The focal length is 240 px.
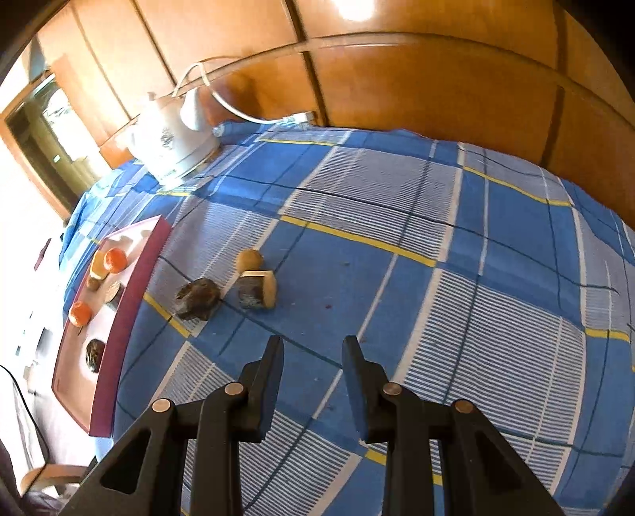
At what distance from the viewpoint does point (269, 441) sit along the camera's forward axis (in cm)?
14.4

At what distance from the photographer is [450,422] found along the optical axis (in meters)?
0.061

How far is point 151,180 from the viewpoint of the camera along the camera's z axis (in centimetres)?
44.9

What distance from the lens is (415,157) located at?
26.3cm

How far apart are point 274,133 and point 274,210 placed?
22.5cm

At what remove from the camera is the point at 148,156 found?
327 mm

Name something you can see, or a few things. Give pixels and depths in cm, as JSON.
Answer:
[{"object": "pink tray", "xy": [131, 302], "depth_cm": 22.4}]

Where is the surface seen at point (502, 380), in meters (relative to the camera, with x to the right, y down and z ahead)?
(0.137, 0.074, 0.125)

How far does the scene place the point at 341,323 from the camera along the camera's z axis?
18.2cm

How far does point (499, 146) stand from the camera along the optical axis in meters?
0.244

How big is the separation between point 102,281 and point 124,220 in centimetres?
15.4

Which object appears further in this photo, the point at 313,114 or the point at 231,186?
the point at 313,114

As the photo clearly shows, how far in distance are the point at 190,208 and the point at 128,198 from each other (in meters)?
0.304

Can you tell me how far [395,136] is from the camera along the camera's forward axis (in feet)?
0.974

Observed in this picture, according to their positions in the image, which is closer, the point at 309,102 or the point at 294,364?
the point at 294,364

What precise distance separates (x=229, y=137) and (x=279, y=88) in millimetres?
163

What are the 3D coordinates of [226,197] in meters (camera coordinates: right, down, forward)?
(-0.115, -0.106, 0.301)

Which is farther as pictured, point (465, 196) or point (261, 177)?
point (261, 177)
